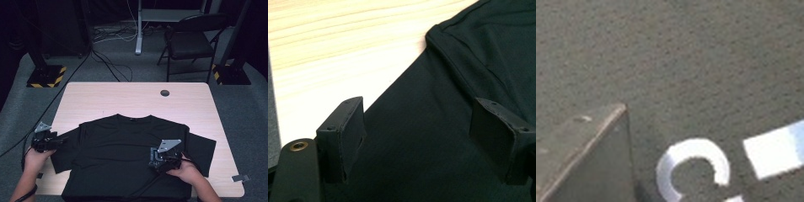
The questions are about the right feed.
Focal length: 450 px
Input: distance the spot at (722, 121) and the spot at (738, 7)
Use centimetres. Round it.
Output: 4
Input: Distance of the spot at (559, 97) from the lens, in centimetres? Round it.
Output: 12
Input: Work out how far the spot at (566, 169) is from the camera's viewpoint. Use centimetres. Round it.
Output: 7
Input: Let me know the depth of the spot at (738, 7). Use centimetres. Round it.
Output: 12
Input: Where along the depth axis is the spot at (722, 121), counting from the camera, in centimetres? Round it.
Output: 11
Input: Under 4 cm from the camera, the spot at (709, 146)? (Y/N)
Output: N
